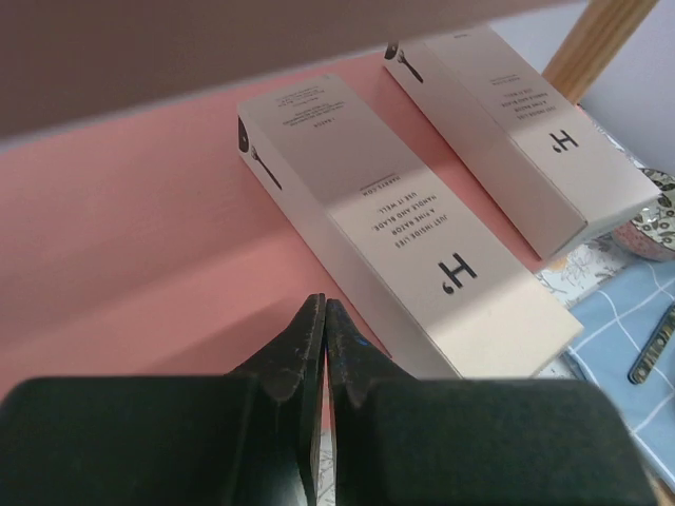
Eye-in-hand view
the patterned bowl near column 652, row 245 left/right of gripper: right
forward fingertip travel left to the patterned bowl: 20.2 cm
